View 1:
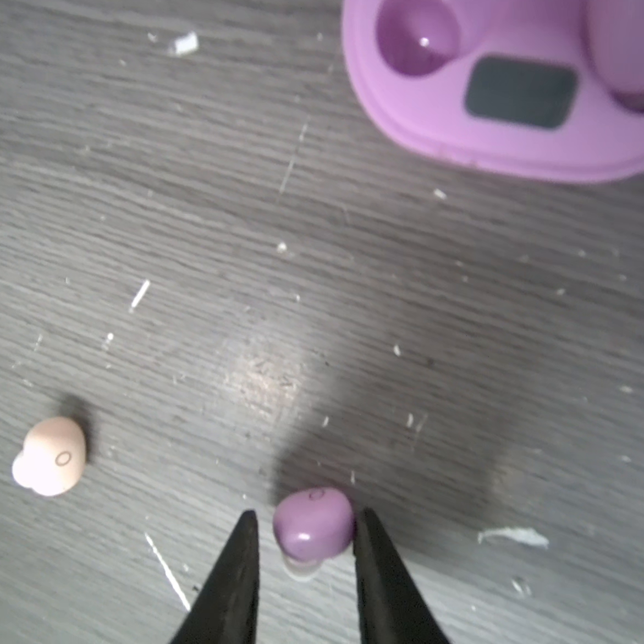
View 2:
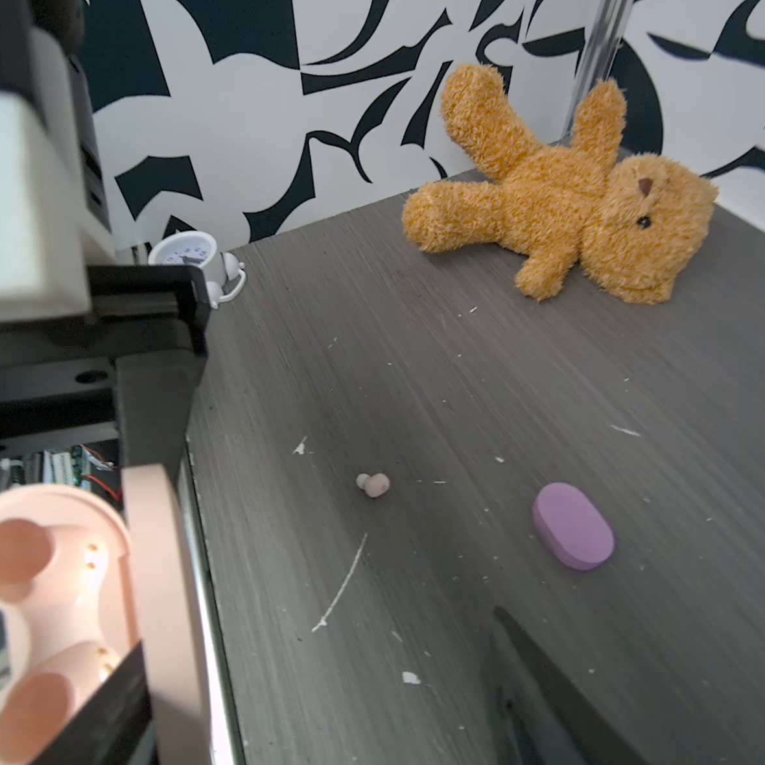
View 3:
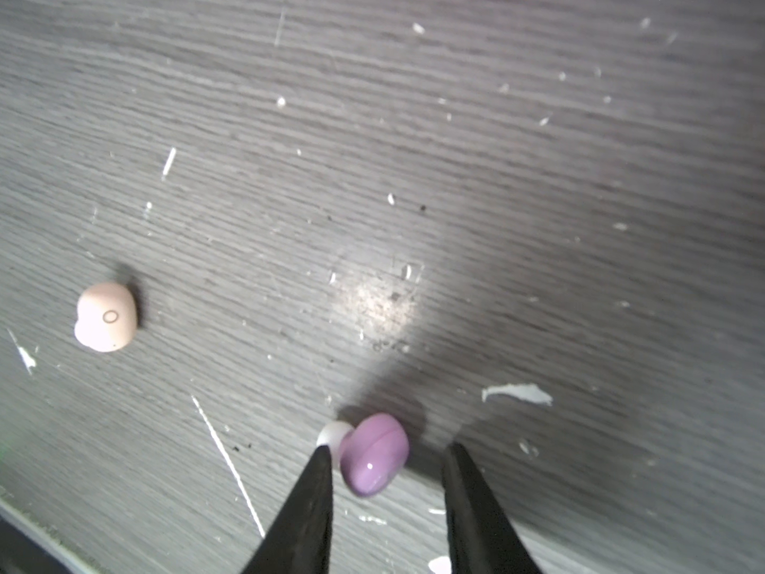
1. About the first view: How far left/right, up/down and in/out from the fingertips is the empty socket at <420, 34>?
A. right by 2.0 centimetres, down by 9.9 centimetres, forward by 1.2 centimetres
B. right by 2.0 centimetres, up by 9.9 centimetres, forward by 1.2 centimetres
B.
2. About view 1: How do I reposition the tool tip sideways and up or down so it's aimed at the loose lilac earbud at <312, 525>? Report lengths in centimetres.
right by 0.2 centimetres, up by 0.4 centimetres
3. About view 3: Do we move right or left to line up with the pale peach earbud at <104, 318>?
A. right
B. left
B.
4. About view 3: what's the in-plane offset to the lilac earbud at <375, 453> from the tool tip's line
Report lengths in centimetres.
left by 0.3 centimetres, up by 0.5 centimetres
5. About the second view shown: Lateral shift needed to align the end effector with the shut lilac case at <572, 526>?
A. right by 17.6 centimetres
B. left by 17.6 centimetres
A.
